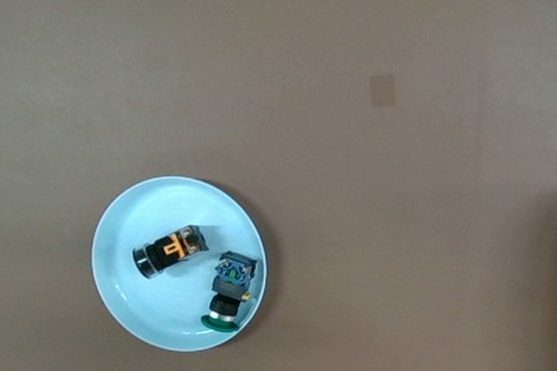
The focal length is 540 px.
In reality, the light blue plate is 18.4 centimetres wide.
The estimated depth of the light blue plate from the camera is 58.4 centimetres.
